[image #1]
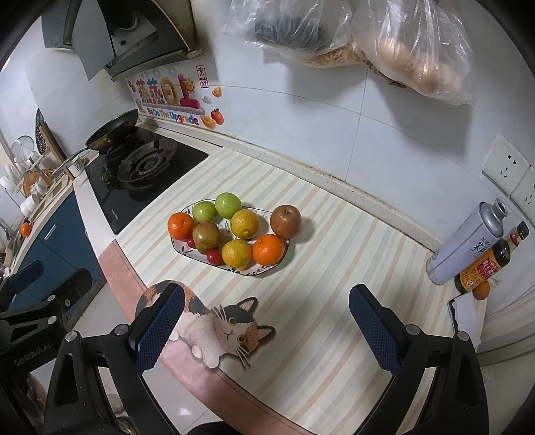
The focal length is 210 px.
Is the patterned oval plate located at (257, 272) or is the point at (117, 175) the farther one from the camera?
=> The point at (117, 175)
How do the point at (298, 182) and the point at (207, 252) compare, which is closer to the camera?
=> The point at (207, 252)
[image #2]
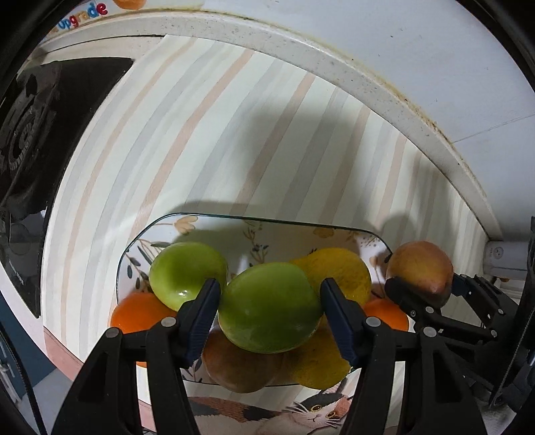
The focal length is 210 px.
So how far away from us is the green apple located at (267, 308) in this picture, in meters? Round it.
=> 0.09m
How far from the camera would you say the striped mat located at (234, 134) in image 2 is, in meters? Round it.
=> 0.18m
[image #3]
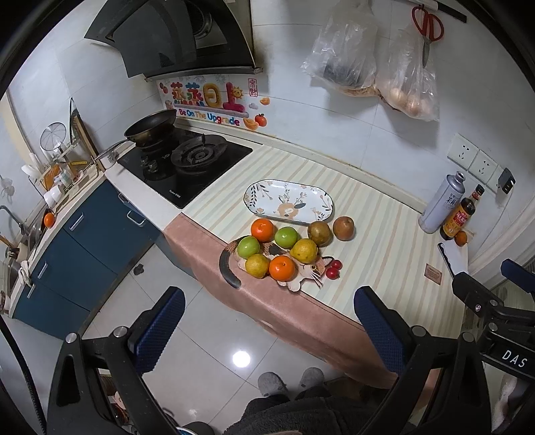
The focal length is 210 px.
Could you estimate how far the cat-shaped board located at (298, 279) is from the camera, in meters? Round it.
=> 0.50m
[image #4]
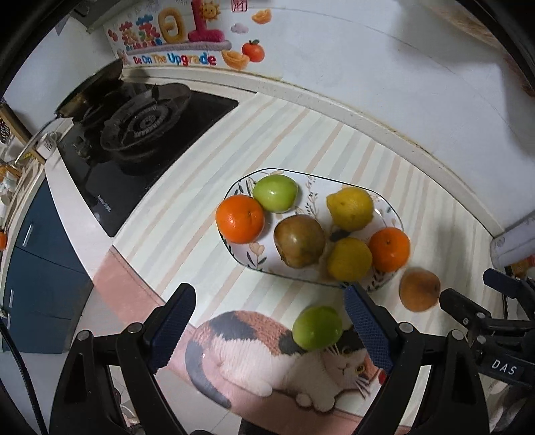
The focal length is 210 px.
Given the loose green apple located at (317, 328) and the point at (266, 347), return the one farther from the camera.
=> The point at (266, 347)
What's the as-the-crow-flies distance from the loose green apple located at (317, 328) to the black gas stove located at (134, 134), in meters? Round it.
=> 0.50m
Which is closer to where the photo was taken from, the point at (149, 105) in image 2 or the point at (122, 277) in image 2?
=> The point at (122, 277) in image 2
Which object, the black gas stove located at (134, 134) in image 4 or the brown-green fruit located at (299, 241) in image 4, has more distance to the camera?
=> The black gas stove
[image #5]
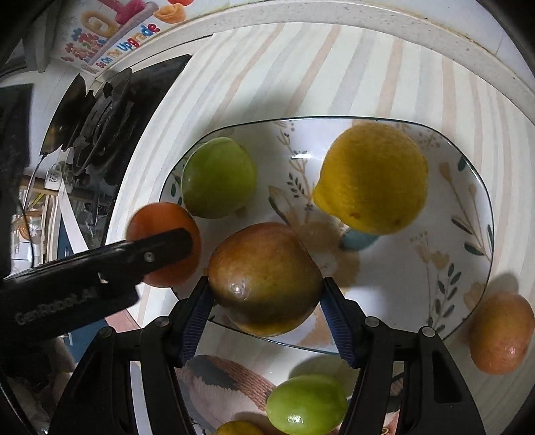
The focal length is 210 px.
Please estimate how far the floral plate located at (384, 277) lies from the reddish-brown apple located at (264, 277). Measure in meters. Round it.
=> 0.09m
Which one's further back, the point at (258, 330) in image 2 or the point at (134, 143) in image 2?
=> The point at (134, 143) in image 2
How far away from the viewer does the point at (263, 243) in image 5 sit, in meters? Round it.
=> 0.09m
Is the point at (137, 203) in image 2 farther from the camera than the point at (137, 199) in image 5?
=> Nope
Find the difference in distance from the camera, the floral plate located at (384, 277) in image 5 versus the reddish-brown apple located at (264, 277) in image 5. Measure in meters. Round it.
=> 0.03m
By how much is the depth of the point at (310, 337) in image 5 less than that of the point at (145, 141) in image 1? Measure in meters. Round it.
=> 0.66m
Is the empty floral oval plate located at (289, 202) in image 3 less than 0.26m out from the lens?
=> Nope
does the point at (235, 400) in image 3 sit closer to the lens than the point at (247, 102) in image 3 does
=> Nope
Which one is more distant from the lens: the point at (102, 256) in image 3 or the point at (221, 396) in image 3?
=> The point at (102, 256) in image 3
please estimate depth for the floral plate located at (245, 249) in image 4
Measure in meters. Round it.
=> 0.28m
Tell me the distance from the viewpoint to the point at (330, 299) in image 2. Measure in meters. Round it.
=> 0.09m
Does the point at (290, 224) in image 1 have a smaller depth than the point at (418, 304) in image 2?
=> Nope
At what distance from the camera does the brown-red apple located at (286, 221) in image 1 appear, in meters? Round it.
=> 0.37m
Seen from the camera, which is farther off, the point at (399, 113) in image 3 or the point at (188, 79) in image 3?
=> The point at (188, 79) in image 3
